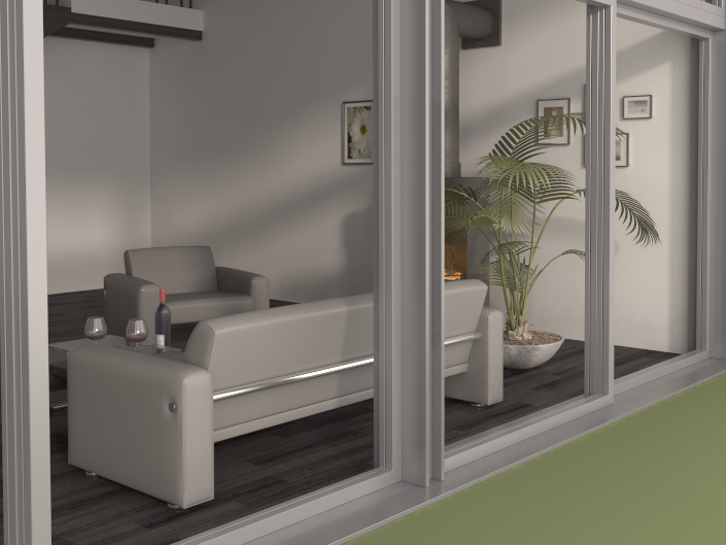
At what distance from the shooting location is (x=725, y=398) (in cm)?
511

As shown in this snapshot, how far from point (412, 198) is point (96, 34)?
7.26 metres

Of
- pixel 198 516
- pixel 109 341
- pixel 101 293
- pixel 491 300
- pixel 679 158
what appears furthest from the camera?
pixel 101 293

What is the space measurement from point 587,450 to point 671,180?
2.76 m

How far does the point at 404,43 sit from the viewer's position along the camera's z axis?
3597mm

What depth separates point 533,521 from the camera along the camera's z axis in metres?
3.39

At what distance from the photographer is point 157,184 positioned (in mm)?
10509

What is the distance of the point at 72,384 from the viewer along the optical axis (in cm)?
398

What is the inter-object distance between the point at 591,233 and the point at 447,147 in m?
2.18

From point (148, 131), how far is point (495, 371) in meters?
6.77

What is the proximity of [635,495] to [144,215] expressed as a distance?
26.1ft

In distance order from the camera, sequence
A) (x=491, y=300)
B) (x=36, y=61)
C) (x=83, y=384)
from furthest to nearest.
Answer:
(x=491, y=300) > (x=83, y=384) > (x=36, y=61)

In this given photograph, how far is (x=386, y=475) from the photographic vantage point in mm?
3732

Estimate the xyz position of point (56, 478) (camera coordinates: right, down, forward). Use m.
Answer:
(-1.28, 0.86, 3.99)

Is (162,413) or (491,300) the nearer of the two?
(162,413)

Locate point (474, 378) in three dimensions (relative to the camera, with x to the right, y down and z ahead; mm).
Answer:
(604, 573, 4966)

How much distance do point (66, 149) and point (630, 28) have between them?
6145 mm

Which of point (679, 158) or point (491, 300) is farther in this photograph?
point (491, 300)

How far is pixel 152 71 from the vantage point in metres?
10.4

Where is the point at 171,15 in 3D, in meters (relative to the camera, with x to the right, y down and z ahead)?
(-1.98, -2.66, 9.44)

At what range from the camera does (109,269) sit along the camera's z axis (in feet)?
33.9

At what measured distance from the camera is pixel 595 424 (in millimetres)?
4555

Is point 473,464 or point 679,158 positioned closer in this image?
point 473,464
